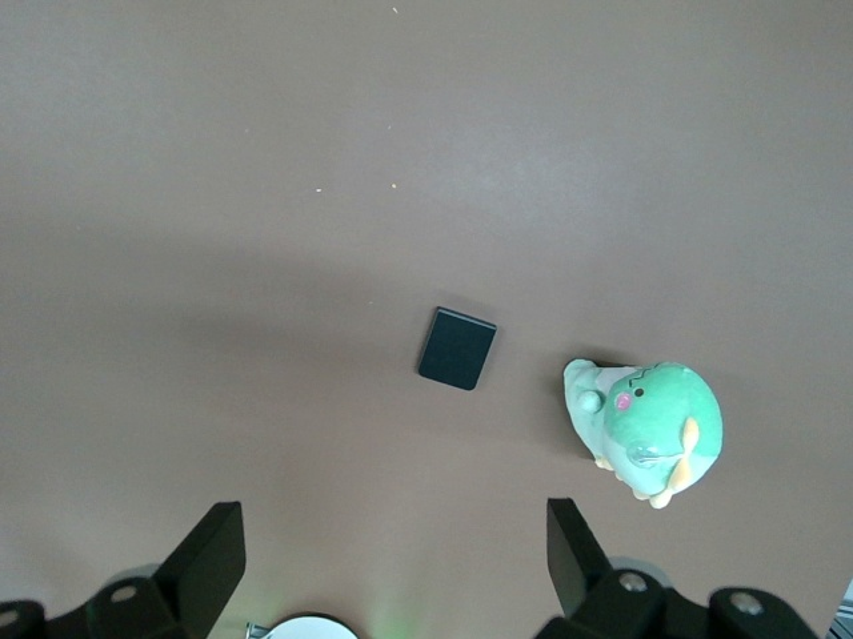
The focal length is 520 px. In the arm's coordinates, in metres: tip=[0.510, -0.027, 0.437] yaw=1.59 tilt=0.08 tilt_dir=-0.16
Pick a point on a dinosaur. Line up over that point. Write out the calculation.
Dinosaur: pixel (647, 426)
Going straight down, the gripper lands at: (421, 300)
Gap right in the picture ~ 0.200 m
Gap up in the picture ~ -0.090 m
Picture right, in the arm's axes = (cos(yaw), sin(yaw)) = (cos(1.59), sin(1.59)) = (-0.019, 1.000)
Picture up, in the arm's axes = (-sin(yaw), cos(yaw)) = (-1.000, -0.019)
Move = gap right * picture right + gap up * picture up = 0.200 * (-0.019, 1.000) + (-0.090) * (-1.000, -0.019) = (0.086, 0.202) m
New position = tip + move = (0.510, -0.027) + (0.086, 0.202) = (0.596, 0.175) m
Length of the move = sqrt(0.086**2 + 0.202**2) = 0.220 m
Already lined up (within 0.02 m)? 0.220 >= 0.02, so no
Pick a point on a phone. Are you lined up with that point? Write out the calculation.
Phone: pixel (456, 349)
Going straight down, the gripper lands at: (421, 300)
Gap right in the picture ~ 0.040 m
Gap up in the picture ~ -0.056 m
Picture right, in the arm's axes = (cos(yaw), sin(yaw)) = (cos(1.59), sin(1.59)) = (-0.019, 1.000)
Picture up, in the arm's axes = (-sin(yaw), cos(yaw)) = (-1.000, -0.019)
Move = gap right * picture right + gap up * picture up = 0.040 * (-0.019, 1.000) + (-0.056) * (-1.000, -0.019) = (0.055, 0.041) m
New position = tip + move = (0.510, -0.027) + (0.055, 0.041) = (0.565, 0.014) m
Length of the move = sqrt(0.055**2 + 0.041**2) = 0.069 m
Lined up (within 0.02 m)? 0.069 >= 0.02, so no
